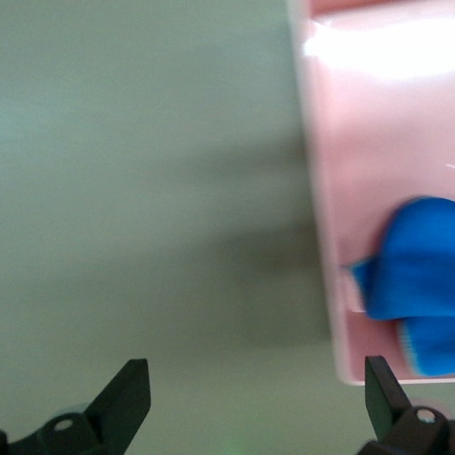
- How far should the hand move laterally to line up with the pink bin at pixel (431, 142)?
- right: 15.0 cm
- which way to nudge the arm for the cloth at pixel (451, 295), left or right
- right
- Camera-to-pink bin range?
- about 33.8 cm
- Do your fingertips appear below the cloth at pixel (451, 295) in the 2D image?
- yes
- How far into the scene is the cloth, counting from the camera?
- about 30.6 cm
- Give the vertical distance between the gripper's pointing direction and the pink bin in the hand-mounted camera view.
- up: 11.9 cm
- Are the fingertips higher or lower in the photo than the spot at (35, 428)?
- higher
